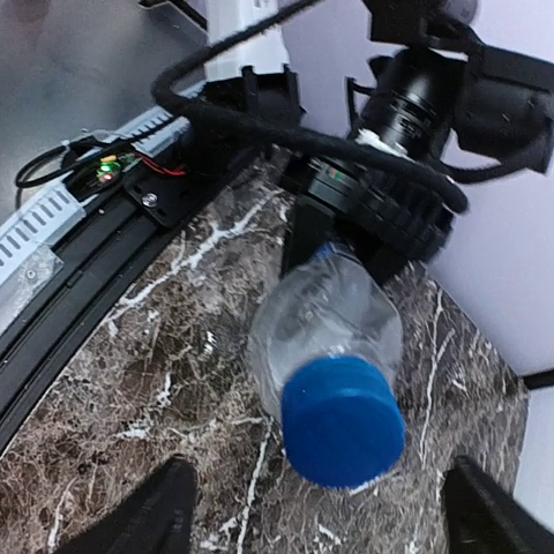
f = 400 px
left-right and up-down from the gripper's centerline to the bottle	0.0 cm right, 2.5 cm up.
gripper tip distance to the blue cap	2.3 cm.
